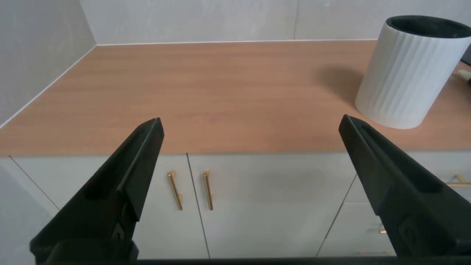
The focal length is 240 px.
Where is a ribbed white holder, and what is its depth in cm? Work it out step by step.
Pixel: (414, 59)
Edges: (391, 126), (428, 31)
Span in the image = √((428 − 391)² + (126 − 31)²) = 102 px
True span ≈ 19.7 cm
Depth = focal length × true span ÷ span in the image = 240 × 19.7 ÷ 102 = 46.4 cm
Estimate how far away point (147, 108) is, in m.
0.60
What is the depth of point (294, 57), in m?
0.83
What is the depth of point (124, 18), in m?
0.91
